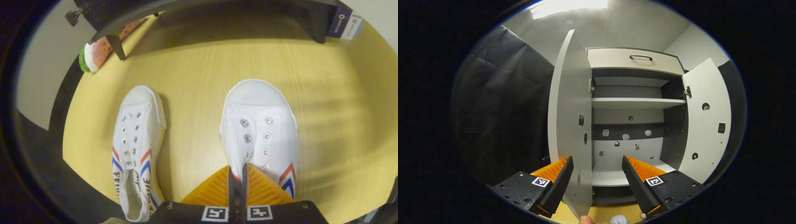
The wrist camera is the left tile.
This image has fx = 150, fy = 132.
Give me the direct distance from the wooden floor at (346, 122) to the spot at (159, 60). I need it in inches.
13.9

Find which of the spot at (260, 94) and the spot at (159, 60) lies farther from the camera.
spot at (159, 60)

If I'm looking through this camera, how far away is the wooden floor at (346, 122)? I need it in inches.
4.8

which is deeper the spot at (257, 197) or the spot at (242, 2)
spot at (242, 2)

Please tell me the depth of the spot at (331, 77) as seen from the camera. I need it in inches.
5.9

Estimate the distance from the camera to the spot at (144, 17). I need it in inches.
7.7

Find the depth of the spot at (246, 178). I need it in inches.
4.2

